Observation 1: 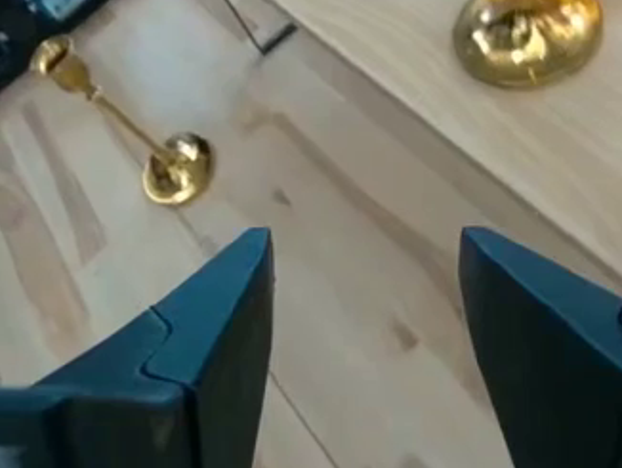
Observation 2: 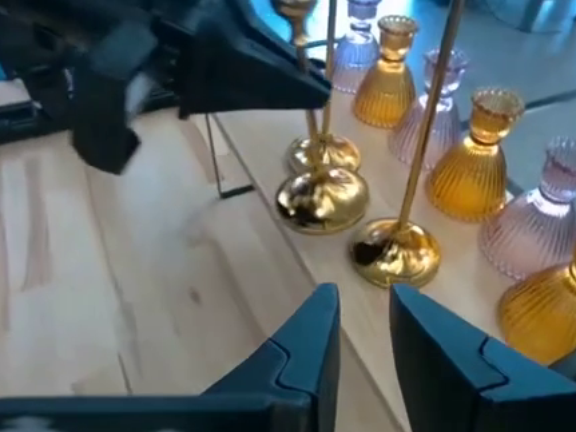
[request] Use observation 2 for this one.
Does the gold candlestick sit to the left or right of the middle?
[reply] right
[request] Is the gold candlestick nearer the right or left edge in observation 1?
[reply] left
